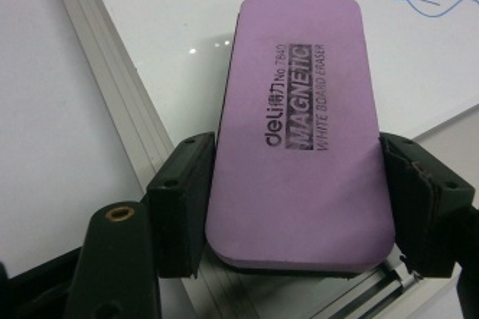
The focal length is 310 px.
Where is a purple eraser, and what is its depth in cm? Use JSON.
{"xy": [300, 217], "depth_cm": 8.1}
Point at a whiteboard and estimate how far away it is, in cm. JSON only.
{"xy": [468, 31], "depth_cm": 20.1}
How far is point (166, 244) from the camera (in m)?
0.07
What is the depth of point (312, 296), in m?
0.11
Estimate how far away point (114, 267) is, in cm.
5.3
